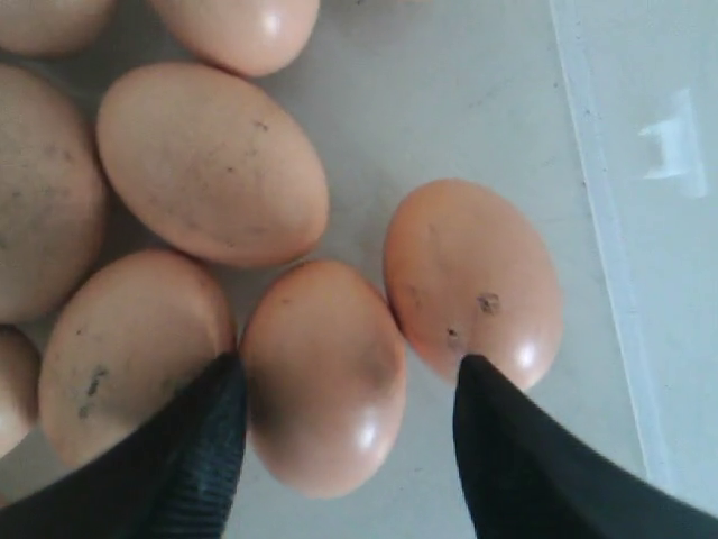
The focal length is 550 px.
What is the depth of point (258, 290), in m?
0.16
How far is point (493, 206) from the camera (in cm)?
13.3
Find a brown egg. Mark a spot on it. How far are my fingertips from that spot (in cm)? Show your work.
Where the fingertips would meet: at (354, 393), depth ≈ 12.0 cm
Brown egg: at (325, 376), depth ≈ 12.5 cm
Forward = object depth − fingertip depth = 12.5 − 12.0 = 0.5 cm
Right of the fingertips ≈ -0.6 cm
Down from the fingertips ≈ -0.2 cm
Total distance = √(forward² + right² + down²) = √(0.5² + (-0.6)² + (-0.2)²) = 0.8 cm
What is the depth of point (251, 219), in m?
0.12
